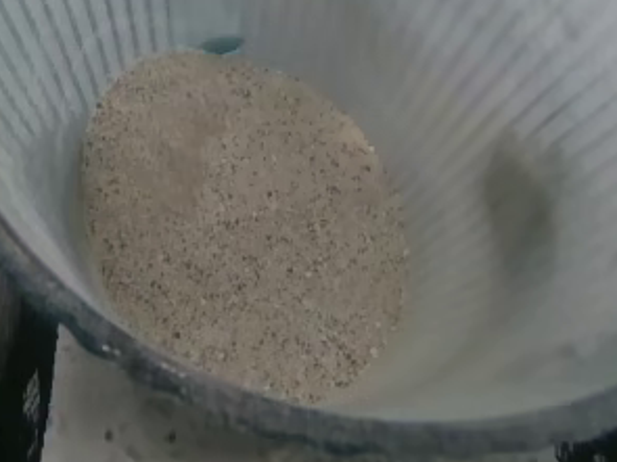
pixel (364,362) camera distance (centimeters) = 15.9
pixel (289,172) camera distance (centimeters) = 16.8
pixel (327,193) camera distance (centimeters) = 16.8
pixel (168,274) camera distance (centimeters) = 15.8
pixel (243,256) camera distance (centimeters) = 16.1
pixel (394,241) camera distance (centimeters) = 16.8
